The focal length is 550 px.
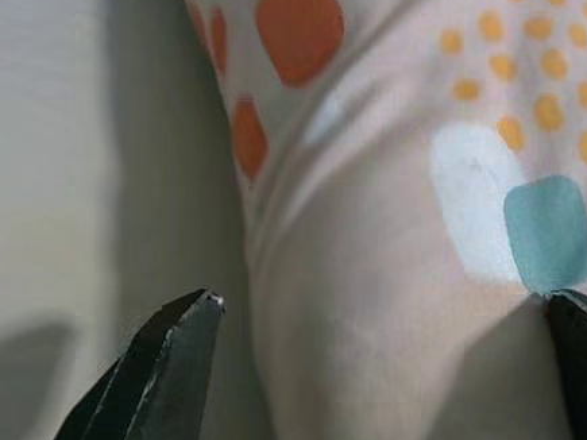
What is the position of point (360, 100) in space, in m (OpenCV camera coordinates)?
(0.015, -0.026, 0.121)

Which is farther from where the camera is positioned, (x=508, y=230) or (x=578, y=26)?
(x=578, y=26)

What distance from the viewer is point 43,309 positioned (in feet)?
0.561

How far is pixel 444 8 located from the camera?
12.8cm

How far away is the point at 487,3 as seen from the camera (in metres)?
0.129

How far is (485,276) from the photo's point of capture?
103mm

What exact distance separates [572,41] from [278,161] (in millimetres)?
74

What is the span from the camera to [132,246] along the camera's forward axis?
195 millimetres

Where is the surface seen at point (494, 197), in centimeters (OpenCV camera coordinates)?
(4.1, -0.5, 10.9)

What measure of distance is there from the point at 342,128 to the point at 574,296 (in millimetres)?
58

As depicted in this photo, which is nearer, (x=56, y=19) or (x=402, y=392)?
(x=402, y=392)

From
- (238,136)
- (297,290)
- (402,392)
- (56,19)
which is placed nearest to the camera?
(402,392)

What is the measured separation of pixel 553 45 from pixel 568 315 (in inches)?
2.55

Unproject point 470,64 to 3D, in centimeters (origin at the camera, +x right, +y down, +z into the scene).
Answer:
(4.0, -3.5, 12.2)

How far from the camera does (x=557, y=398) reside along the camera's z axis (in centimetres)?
9.4

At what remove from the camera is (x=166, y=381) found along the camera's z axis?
0.273 feet

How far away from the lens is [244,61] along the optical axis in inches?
6.35

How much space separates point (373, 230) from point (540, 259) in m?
0.034

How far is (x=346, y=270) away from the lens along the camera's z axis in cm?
10.6

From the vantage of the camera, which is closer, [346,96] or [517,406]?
[517,406]

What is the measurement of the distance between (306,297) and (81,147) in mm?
132

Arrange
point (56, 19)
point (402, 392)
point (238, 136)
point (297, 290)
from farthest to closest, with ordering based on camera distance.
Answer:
1. point (56, 19)
2. point (238, 136)
3. point (297, 290)
4. point (402, 392)
